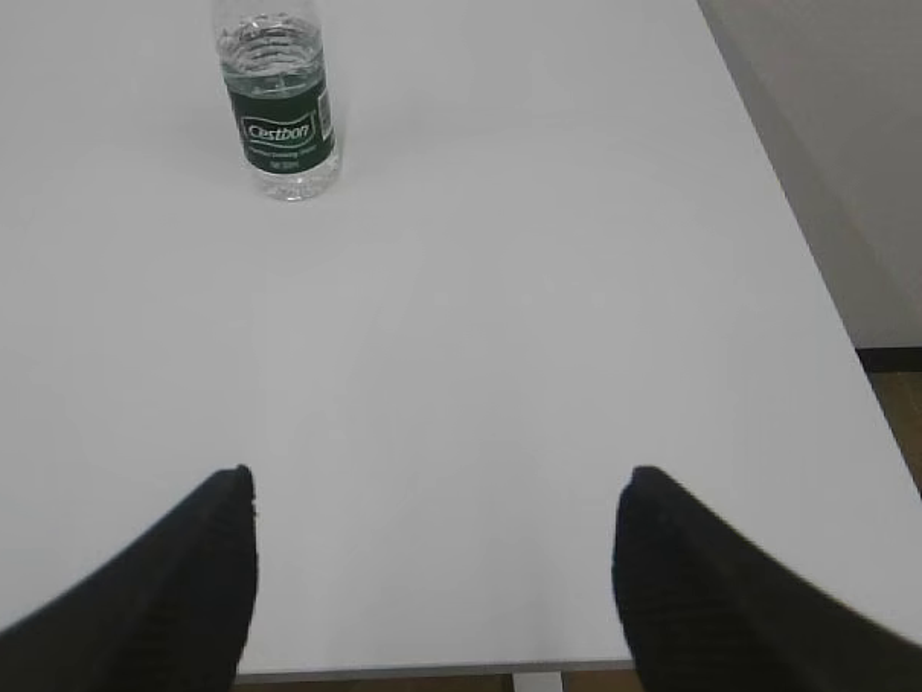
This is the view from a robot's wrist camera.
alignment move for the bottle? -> left: 7.4 centimeters, up: 2.1 centimeters
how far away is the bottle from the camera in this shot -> 40.0 centimeters
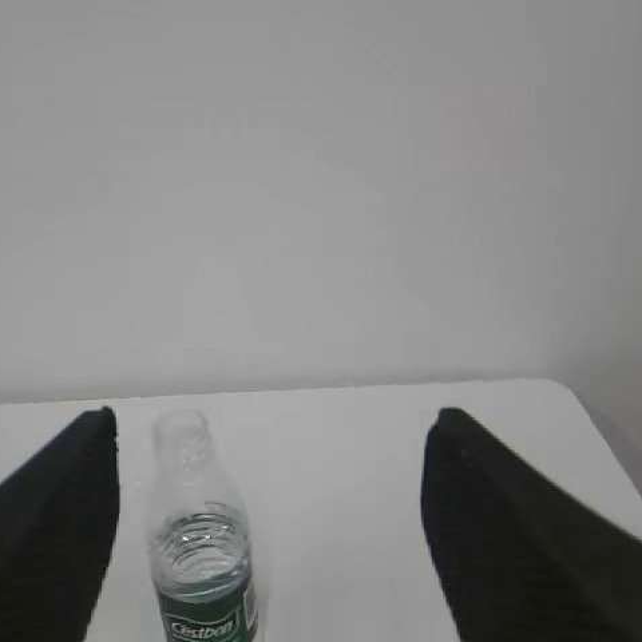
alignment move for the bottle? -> left: 3.2 centimeters, down: 19.2 centimeters
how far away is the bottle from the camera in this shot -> 34.8 centimeters
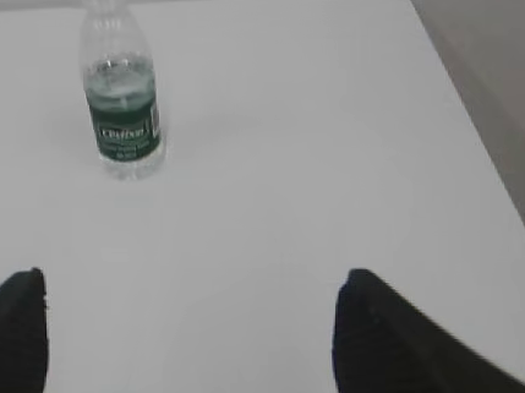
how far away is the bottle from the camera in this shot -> 45.3 centimeters
